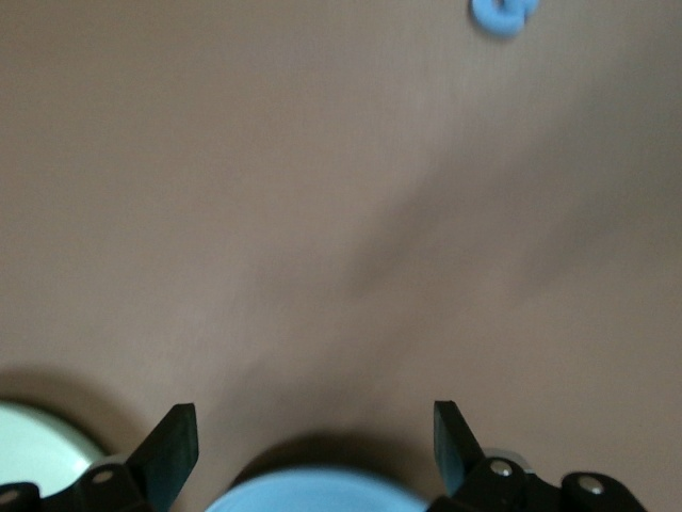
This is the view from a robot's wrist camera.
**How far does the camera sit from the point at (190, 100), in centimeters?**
23.4 cm.

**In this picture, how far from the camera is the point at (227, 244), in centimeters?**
24.5 cm.

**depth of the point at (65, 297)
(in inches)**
10.4 in.

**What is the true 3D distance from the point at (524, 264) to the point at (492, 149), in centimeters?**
6.4 cm.

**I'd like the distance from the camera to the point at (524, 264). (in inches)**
8.9 in.

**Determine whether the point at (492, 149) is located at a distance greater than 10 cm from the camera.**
Yes.

